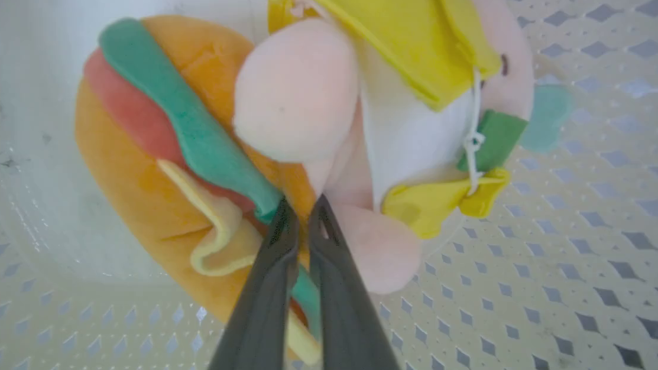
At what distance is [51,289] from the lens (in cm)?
13.8

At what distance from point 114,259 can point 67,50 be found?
0.370ft

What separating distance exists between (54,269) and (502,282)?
23.1 cm

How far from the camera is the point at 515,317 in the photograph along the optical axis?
0.425 feet

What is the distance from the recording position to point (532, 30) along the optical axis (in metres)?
0.119

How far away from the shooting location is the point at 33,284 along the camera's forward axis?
0.133 meters

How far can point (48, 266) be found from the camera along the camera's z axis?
141 millimetres

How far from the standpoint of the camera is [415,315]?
154mm

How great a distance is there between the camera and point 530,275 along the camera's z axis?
13.3cm

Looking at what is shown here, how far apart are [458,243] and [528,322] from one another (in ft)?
0.163

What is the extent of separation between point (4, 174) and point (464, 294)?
24.2 cm

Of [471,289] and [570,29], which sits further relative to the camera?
[471,289]

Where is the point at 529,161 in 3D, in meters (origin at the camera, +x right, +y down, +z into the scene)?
(0.092, -0.011, 0.137)

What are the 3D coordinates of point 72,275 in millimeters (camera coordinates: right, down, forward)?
(-143, 51, 149)

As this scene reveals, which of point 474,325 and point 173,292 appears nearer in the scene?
point 474,325

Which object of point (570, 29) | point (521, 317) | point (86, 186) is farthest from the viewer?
point (86, 186)

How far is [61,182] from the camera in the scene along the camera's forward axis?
14.4cm

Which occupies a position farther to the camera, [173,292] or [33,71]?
[173,292]

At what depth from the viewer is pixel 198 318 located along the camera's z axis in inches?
5.95

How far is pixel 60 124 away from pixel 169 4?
0.083 metres

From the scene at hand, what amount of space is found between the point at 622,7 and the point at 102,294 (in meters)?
0.256

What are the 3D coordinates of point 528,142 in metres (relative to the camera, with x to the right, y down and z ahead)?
(0.088, -0.019, 0.132)

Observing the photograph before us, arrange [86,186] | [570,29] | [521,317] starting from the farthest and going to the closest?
[86,186] → [521,317] → [570,29]
